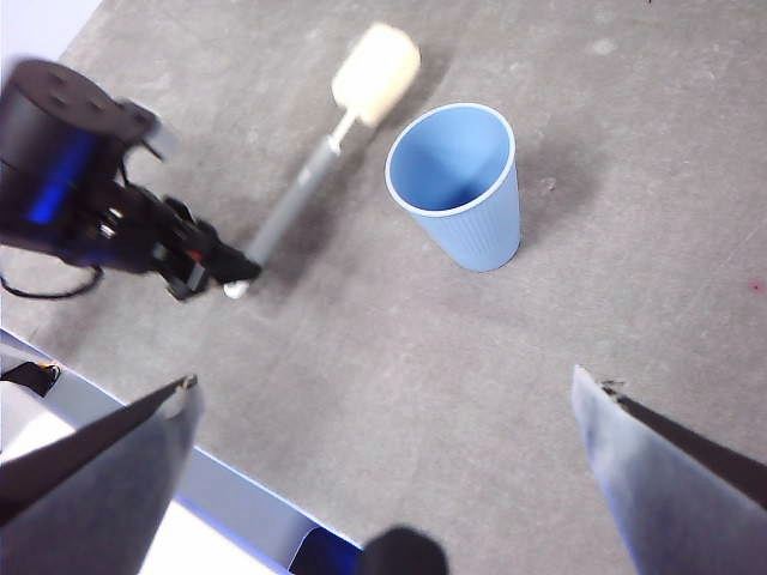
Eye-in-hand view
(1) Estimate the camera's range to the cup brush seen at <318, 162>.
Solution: I'd say 19.5 inches.
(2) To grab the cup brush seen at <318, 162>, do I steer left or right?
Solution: That's left.
